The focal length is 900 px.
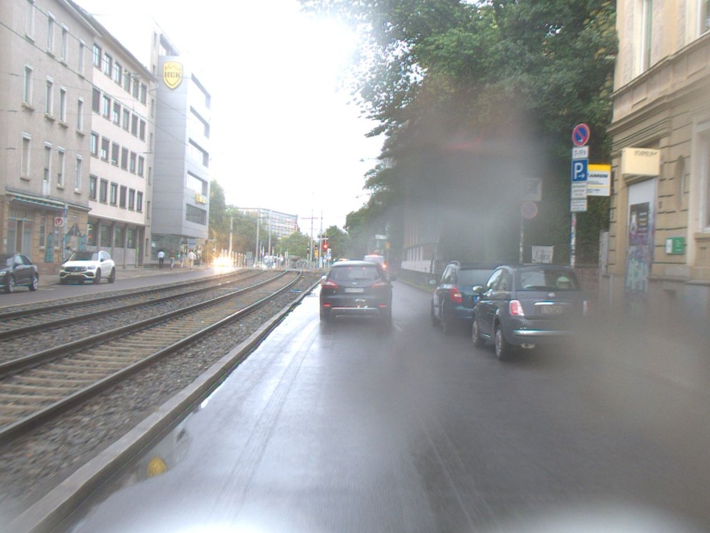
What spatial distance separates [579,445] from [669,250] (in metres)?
11.3

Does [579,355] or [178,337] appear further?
[178,337]

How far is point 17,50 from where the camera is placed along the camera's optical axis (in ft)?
144

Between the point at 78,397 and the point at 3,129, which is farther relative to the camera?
the point at 3,129

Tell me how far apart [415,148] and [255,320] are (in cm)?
1486

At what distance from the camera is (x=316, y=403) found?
31.5 ft

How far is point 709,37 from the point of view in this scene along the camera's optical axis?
53.1ft

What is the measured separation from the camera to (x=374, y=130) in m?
35.3

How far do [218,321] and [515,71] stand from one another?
30.7 ft

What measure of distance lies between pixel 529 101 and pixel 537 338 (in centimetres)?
942

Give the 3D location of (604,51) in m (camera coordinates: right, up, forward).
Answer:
(5.98, 4.90, 21.59)

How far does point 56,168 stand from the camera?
50.6 meters

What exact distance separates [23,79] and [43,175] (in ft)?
17.9

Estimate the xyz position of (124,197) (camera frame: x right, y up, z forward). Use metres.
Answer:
(-19.07, 5.47, 74.72)

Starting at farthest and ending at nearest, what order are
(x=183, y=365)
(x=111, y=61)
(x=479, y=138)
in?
(x=111, y=61) → (x=479, y=138) → (x=183, y=365)

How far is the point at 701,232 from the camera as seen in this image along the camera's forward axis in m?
16.4

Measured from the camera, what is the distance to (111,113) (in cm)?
6969

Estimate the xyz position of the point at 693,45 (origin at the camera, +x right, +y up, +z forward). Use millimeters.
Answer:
(6353, 3953, 16878)

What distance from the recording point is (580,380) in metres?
11.7

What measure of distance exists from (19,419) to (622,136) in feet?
52.9

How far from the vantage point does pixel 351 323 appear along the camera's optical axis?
21.4 m

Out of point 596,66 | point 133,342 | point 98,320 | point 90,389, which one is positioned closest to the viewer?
point 90,389

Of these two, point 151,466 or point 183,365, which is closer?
point 151,466
